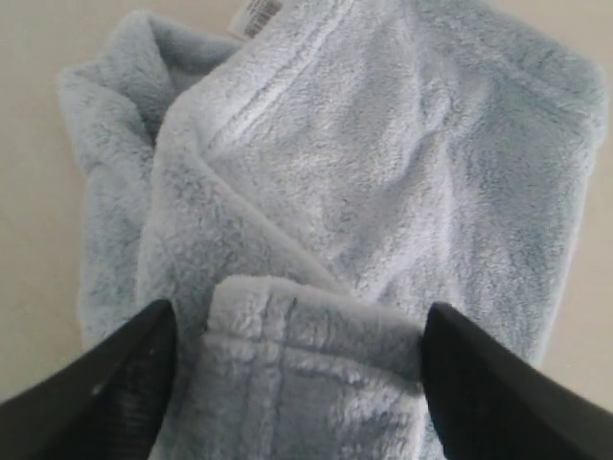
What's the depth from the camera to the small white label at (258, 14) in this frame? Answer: 0.213 meters
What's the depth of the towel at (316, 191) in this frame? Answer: 0.198 meters
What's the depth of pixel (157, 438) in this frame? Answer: 0.108 meters
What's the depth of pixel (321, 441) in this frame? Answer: 0.106 meters
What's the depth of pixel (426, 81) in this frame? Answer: 0.221 meters
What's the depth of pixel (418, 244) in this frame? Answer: 0.202 meters
